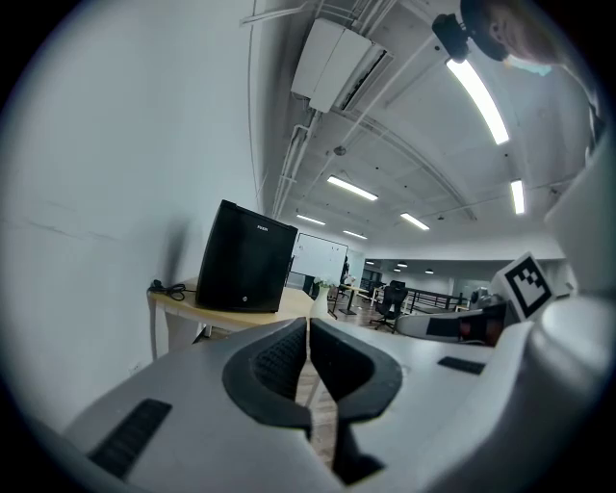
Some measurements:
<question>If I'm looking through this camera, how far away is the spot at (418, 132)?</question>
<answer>About 1.70 m.</answer>
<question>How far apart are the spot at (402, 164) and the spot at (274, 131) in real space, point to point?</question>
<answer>About 2.84 m.</answer>
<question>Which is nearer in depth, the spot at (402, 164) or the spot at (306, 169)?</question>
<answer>The spot at (402, 164).</answer>
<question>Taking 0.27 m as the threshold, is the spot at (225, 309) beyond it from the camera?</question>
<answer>Yep.</answer>
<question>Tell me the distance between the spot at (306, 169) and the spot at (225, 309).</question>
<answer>About 4.26 m.</answer>
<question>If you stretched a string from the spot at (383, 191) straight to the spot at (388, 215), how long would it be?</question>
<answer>About 1.47 m.</answer>
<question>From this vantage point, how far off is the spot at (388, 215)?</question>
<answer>About 5.16 m.</answer>
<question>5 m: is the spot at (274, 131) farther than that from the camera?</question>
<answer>Nope.</answer>
